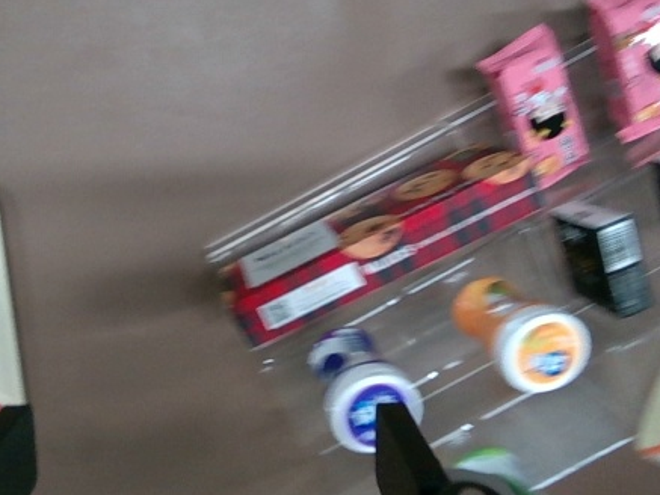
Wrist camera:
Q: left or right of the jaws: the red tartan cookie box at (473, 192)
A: right
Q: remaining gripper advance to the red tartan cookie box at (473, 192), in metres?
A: 0.257
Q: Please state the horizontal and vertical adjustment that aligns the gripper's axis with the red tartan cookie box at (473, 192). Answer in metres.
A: right 0.166, then up 0.033
